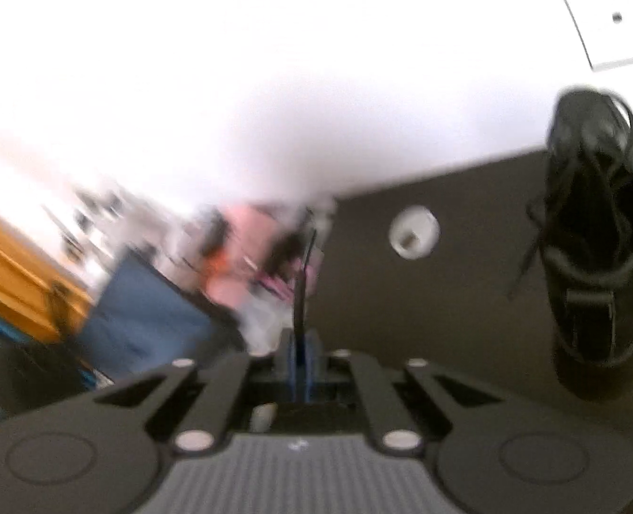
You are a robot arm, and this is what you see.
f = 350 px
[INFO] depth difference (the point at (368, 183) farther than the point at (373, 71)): 6 in.
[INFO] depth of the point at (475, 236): 13 in.
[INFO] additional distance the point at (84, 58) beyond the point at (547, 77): 7 in.
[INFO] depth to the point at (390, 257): 16 in.
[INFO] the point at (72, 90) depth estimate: 20 in.
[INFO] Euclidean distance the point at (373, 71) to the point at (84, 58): 19 in.
